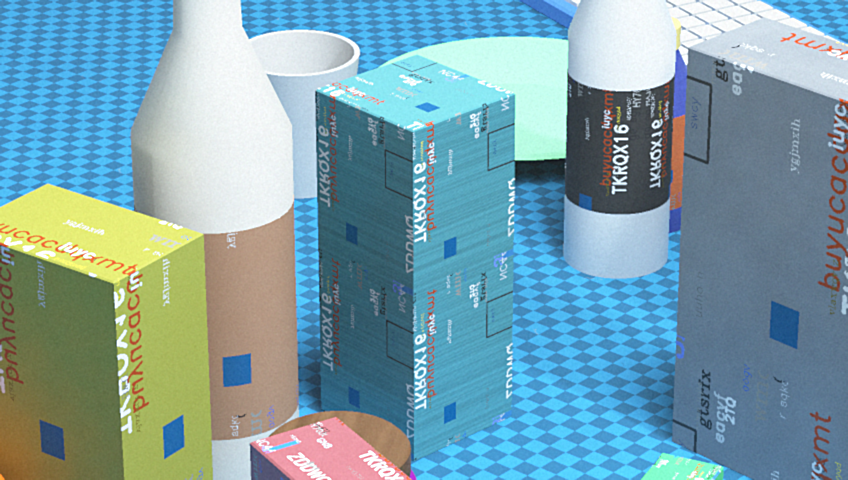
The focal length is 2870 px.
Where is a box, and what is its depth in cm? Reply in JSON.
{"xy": [416, 249], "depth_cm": 138.9}
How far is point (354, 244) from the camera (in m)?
1.422
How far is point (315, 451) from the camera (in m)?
1.067
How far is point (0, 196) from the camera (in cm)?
172.9
